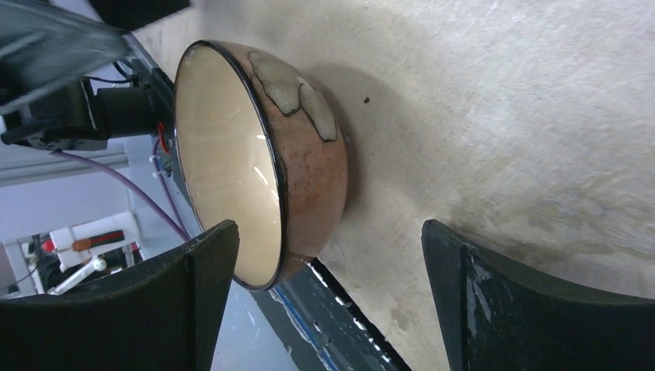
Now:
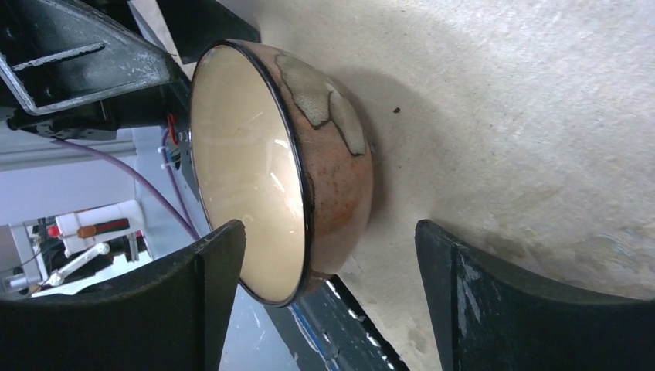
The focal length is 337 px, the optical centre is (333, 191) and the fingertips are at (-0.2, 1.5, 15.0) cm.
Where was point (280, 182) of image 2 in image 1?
[264, 176]
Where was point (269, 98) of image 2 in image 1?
[243, 90]
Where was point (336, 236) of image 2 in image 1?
[312, 217]
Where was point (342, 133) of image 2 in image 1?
[312, 120]
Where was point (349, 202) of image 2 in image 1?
[322, 184]
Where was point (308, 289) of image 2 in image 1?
[289, 268]
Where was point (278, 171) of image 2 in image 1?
[261, 165]
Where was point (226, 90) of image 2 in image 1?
[208, 89]
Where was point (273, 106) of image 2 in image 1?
[246, 97]
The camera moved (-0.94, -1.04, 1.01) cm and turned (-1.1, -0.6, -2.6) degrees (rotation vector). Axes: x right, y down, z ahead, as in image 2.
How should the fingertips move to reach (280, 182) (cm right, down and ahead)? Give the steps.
Match in image 1: (264, 176)
Lens distortion: small
Without the rotation = (264, 176) rotated by (1.1, 0.6, 2.6) degrees = (268, 167)
Parallax in y = 167 − 182 = -15 px
Pixels from centre = 167 − 191 = -24 px
Depth = (focal length × move down − pixels from centre × move ahead) / parallax = (337 × (-1.04) − (-24) × 1.01) / (-15) = (-350.48 − (-24.24)) / (-15) = -326.24 / (-15) = 21.7 cm
Right of the camera = (x − centre x) × depth / focal length = (280 − 333) × 21.7 / 337 = -3.4 cm
Down from the camera = (y − centre y) × depth / focal length = (182 − 191) × 21.7 / 337 = -0.6 cm
Offset = (right, down, depth) − fingertips = (-3.4, -0.6, 21.7) − (-0.2, 1.5, 15.0) = (-3.2, -2.1, 6.7) cm
Is that point where the fingertips would close? no
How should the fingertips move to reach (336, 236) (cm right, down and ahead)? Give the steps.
Match in image 1: (312, 217)
Lens distortion: small
Without the rotation = (312, 217) rotated by (1.1, 0.6, 2.6) degrees = (315, 210)
Parallax in y = 210 − 236 = -26 px
Pixels from centre = 210 − 191 = 19 px
Depth = (focal length × move down − pixels from centre × move ahead) / parallax = (337 × (-1.04) − 19 × 1.01) / (-26) = (-350.48 − 19.19) / (-26) = -369.67 / (-26) = 14.2 cm
Right of the camera = (x − centre x) × depth / focal length = (336 − 333) × 14.2 / 337 = 0.1 cm
Down from the camera = (y − centre y) × depth / focal length = (236 − 191) × 14.2 / 337 = 1.9 cm
Offset = (right, down, depth) − fingertips = (0.1, 1.9, 14.2) − (-0.2, 1.5, 15.0) = (0.3, 0.4, -0.8) cm
Is that point where the fingertips would close? yes
